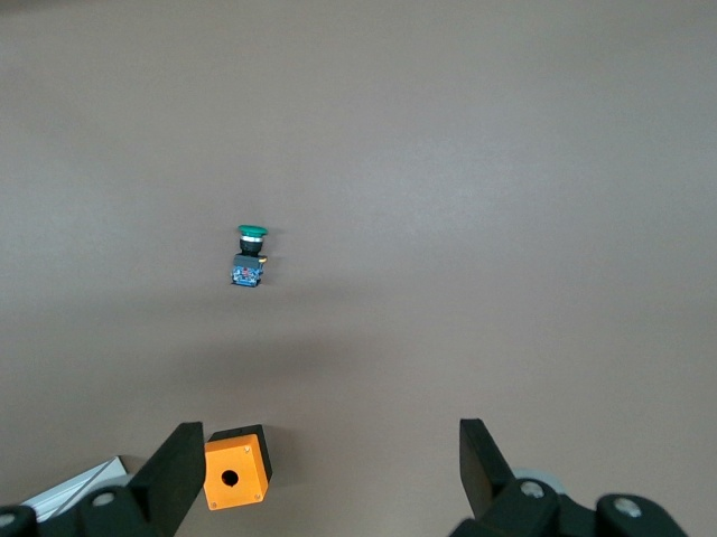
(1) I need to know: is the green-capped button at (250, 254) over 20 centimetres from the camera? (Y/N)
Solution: Y
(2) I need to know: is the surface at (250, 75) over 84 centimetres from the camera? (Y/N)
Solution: N
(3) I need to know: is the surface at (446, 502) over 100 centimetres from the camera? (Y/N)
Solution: N
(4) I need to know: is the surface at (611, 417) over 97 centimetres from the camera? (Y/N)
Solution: N
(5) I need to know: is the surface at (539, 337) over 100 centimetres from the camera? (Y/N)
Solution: N
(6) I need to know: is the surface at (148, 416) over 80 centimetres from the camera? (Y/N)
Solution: N
